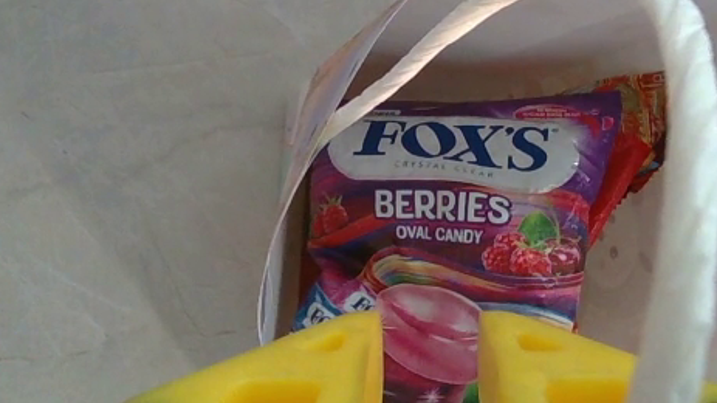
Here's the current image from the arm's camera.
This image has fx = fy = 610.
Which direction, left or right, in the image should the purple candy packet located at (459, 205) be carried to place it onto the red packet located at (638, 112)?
right

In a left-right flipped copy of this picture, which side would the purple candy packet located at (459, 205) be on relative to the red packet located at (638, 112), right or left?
right

